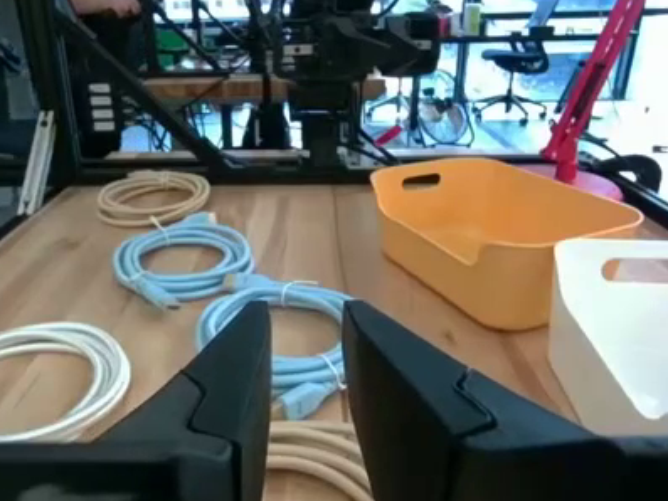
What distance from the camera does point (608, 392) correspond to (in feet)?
0.979

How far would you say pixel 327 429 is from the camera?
1.069 feet

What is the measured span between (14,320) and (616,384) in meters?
0.421

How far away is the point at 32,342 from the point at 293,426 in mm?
212

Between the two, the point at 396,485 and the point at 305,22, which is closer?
the point at 396,485

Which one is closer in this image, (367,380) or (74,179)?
(367,380)

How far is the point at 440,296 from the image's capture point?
47.8cm

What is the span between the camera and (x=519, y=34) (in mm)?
4391

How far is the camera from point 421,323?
1.439ft

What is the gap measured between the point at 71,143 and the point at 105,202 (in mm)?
145

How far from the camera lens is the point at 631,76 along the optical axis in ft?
15.149

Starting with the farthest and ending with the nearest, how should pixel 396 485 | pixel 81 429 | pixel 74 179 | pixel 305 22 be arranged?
pixel 74 179 > pixel 305 22 > pixel 81 429 > pixel 396 485

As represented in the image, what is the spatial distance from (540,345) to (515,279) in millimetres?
54

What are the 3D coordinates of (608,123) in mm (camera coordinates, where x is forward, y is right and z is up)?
(4329, 2036, 956)

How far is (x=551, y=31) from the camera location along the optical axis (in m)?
4.409

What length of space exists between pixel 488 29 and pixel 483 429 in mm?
4815

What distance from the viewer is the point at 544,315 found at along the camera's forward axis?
42.3 centimetres

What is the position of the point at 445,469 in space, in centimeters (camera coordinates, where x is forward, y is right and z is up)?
(6.9, 1.3, -2.7)

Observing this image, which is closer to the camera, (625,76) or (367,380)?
(367,380)

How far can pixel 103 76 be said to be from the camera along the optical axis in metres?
0.694

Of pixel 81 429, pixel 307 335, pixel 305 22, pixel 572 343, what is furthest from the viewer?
pixel 305 22

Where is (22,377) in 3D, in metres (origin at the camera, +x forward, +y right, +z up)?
(0.354, -0.214, -0.088)

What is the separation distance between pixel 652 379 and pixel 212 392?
0.384 meters
